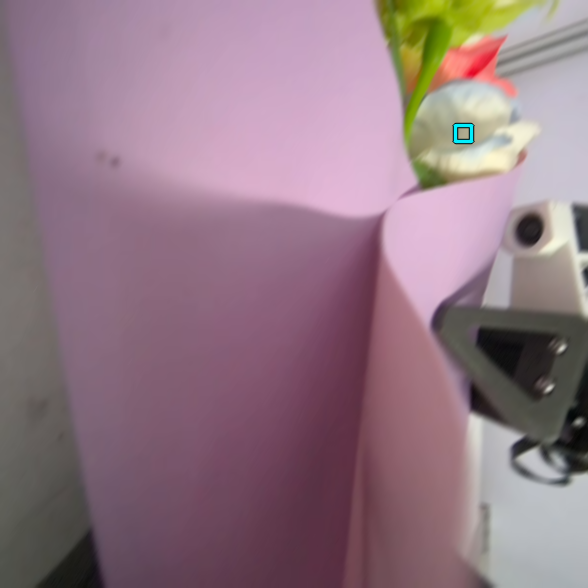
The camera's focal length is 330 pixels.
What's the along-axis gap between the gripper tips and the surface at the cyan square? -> 3 in.
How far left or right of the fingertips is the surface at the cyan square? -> 3 in to the right.
